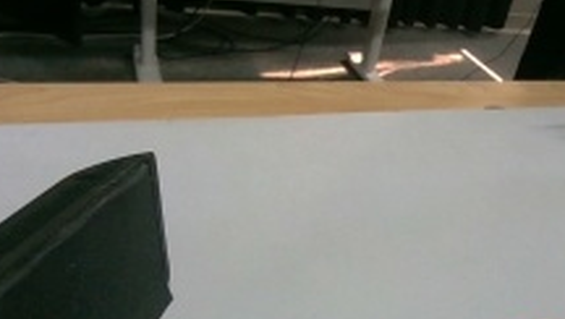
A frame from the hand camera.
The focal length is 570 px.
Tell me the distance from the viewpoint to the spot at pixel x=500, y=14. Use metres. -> Looks like 2.643 metres.
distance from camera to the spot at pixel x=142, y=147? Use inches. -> 16.3 inches, roughly.
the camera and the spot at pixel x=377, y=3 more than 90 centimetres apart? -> yes
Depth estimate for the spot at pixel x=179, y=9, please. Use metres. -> Approximately 2.257 metres.
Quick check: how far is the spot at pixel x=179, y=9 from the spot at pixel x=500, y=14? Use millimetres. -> About 1503 millimetres, straight-line.
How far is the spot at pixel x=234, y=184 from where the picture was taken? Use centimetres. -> Around 39.3 centimetres.
